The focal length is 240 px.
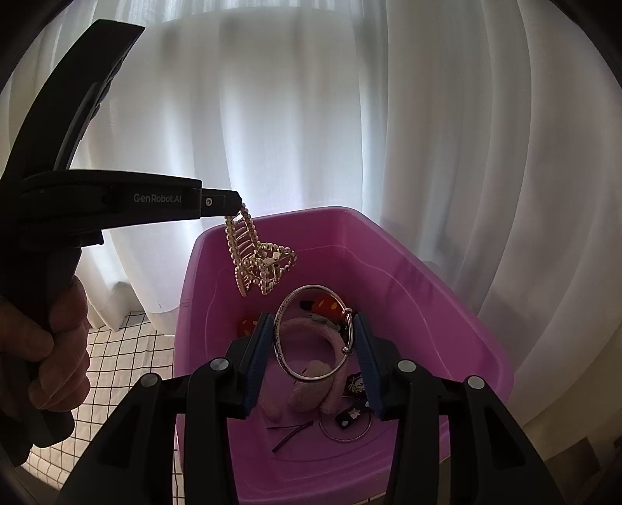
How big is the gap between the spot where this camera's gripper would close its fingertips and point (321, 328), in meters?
0.227

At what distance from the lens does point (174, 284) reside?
354 millimetres

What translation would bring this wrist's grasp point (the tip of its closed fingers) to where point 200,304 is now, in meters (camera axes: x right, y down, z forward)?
(-0.124, 0.008, 0.111)

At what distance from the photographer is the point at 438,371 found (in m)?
0.216

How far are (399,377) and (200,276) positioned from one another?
0.258m

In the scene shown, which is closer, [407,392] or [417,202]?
[407,392]

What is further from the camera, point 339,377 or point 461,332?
point 339,377

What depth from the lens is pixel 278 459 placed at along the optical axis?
23.1cm

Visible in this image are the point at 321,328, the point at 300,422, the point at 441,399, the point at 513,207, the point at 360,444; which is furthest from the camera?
the point at 321,328

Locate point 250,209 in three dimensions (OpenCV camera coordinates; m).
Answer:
(-0.104, -0.091, 0.385)

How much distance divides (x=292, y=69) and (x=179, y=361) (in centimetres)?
39.9

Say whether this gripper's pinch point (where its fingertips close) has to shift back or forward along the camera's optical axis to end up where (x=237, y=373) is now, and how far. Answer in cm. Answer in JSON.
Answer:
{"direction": "back", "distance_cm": 5.5}

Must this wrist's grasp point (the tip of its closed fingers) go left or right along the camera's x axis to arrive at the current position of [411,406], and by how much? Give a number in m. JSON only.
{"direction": "right", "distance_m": 0.028}

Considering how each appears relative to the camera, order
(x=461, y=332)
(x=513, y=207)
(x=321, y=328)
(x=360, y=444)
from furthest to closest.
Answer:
(x=321, y=328), (x=360, y=444), (x=513, y=207), (x=461, y=332)

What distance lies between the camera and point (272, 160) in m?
0.354

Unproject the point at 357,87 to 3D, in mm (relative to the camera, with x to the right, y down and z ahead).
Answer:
(70, -272, 290)

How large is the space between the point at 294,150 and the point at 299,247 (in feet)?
0.522

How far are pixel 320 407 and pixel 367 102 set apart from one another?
47.7 centimetres

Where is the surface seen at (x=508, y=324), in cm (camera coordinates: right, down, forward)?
(25.6, 7.9, 22.6)

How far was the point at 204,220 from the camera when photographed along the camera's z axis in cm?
34.6

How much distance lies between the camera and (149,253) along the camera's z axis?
303mm

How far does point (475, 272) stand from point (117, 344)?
69.0 cm

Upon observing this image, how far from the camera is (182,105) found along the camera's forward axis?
9.54 inches

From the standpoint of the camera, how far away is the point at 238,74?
0.254 m

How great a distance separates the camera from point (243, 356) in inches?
3.30

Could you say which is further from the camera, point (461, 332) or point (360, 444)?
point (360, 444)

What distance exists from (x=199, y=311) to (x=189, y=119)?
0.846ft
